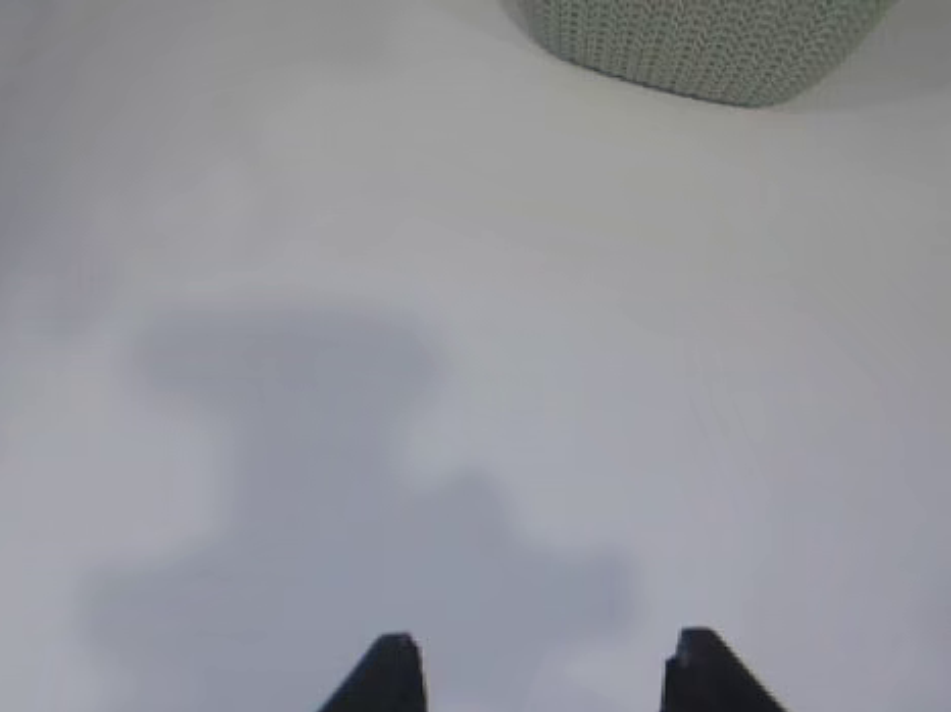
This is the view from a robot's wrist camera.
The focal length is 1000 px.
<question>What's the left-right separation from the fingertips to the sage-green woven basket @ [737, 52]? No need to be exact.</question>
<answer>8 cm right</answer>
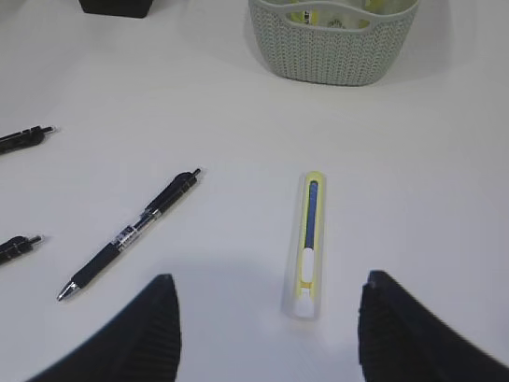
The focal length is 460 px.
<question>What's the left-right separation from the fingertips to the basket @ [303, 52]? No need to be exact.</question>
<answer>4 cm right</answer>
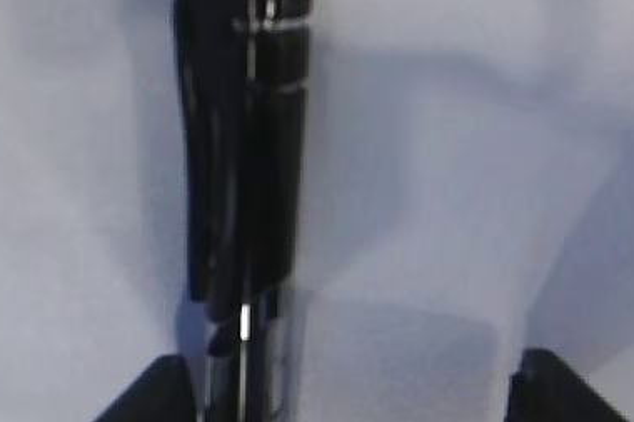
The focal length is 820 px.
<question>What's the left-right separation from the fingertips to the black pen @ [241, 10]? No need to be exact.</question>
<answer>1 cm left</answer>
